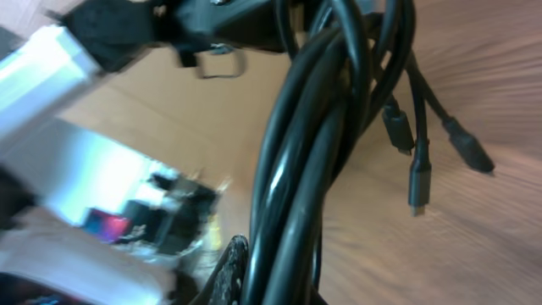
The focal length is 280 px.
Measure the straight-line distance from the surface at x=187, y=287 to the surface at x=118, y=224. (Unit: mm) about 2932 mm
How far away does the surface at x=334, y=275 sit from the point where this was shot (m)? about 0.355 m
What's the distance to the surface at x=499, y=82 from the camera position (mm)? about 284 mm
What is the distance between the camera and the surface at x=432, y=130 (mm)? about 328 mm
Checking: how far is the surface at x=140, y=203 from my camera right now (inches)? about 136.7 in
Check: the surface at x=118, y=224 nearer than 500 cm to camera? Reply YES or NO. YES
